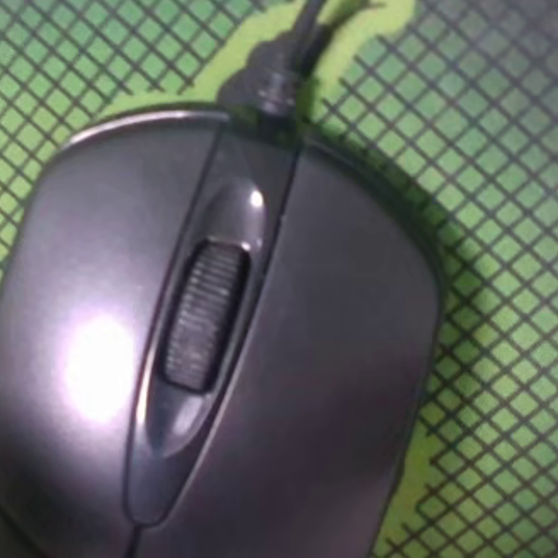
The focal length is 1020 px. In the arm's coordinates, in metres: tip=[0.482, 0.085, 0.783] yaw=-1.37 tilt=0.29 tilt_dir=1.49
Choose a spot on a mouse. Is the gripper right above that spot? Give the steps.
Mouse: pixel (199, 376)
Spot straight below the gripper: (188, 429)
Gap right in the image ~ 0.001 m
Gap up in the image ~ 0.006 m
Image right, in the arm's axes = (cos(yaw), sin(yaw)) = (cos(-1.37), sin(-1.37)) = (0.199, -0.980)
Image up, in the arm's axes = (-sin(yaw), cos(yaw)) = (0.980, 0.199)
Move = gap right * image right + gap up * image up = 0.001 * (0.199, -0.980) + 0.006 * (0.980, 0.199) = (0.006, 0.000) m
New position = tip + move = (0.482, 0.085) + (0.006, 0.000) = (0.488, 0.085) m
Length of the move = sqrt(0.006**2 + 0.000**2) = 0.006 m
Lined up (within 0.02 m)? 0.006 < 0.02, so yes
